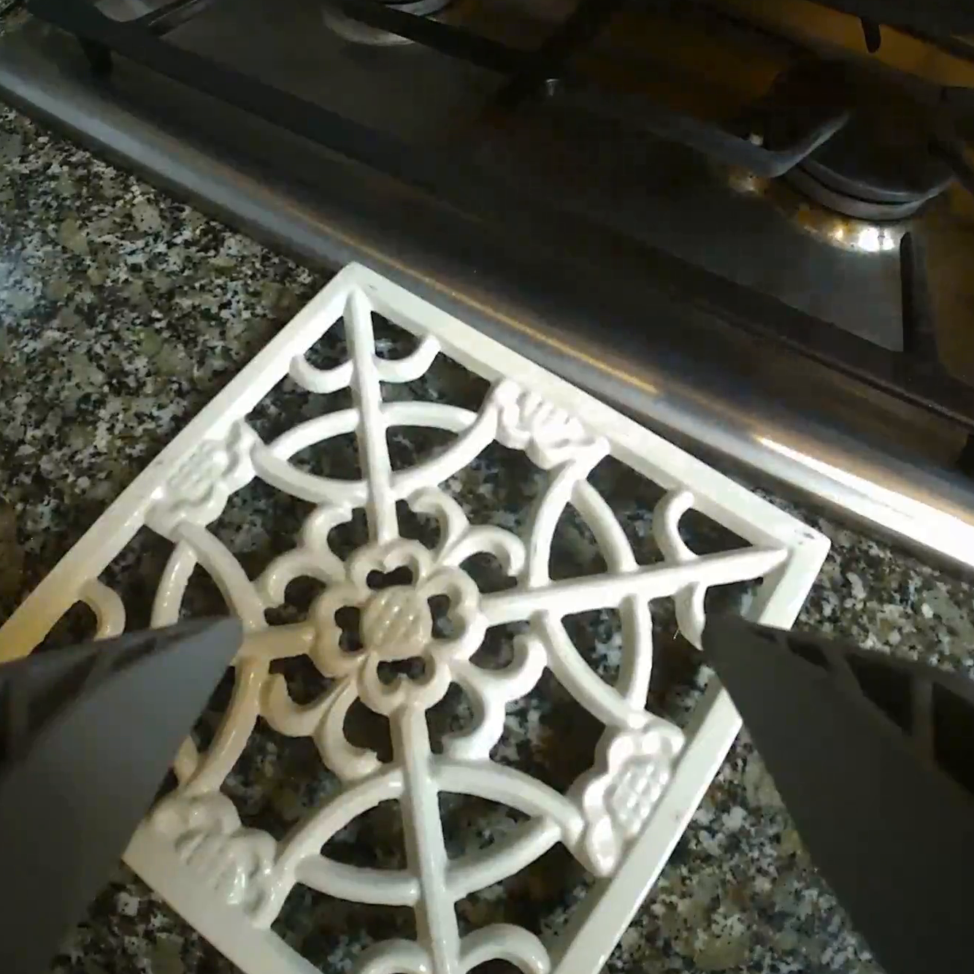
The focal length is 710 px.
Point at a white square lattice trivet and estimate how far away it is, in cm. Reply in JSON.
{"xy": [220, 872], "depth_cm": 15.5}
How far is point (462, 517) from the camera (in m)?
0.194
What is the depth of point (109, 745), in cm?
8.2
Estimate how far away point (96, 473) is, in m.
0.220
